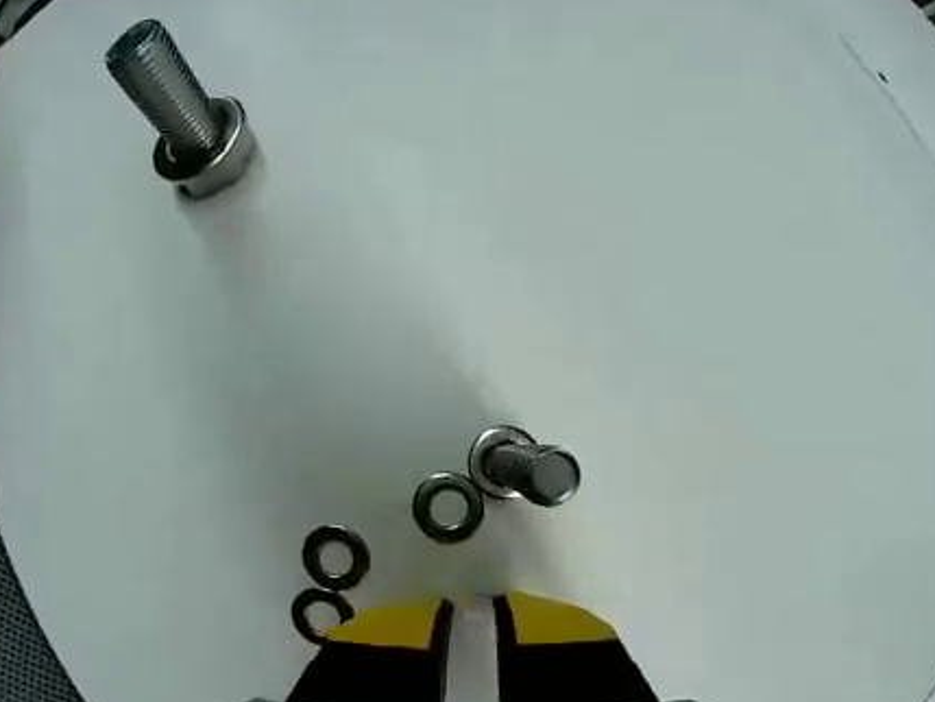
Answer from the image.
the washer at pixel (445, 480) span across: 2 cm.
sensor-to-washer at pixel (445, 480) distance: 12 cm.
